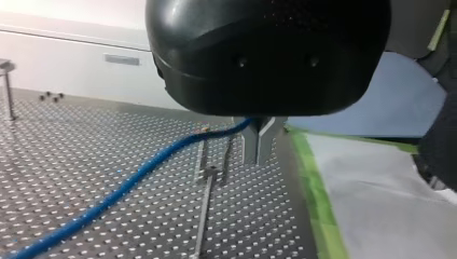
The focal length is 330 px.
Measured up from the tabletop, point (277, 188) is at 0 millimetres.
